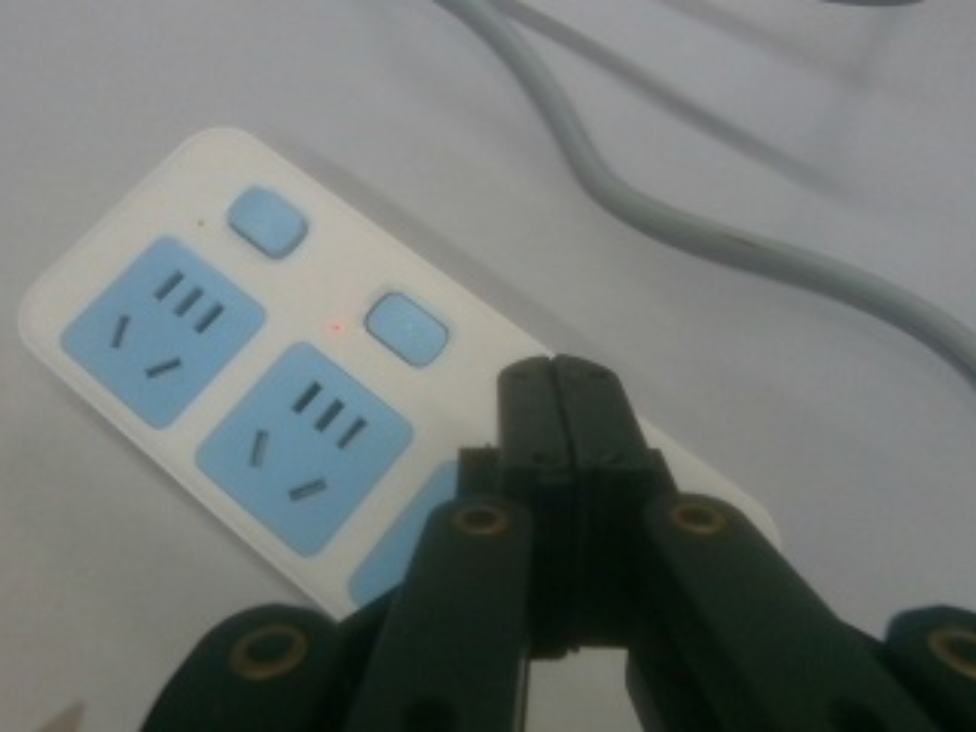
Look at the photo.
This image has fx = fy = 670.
How wide does one of the blue switch buttons measure? 1.1 centimetres
length the blue switch buttons please 1.8 centimetres
